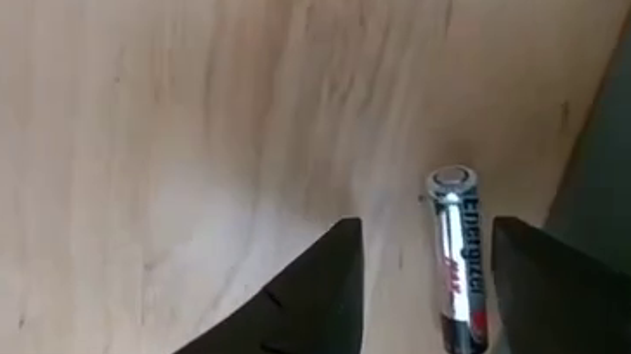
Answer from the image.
the battery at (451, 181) depth (from camera)	107 mm
Cam view up-or-down from the tool axis for the battery	Up
side offset from the jaws to the battery	Right 5 mm
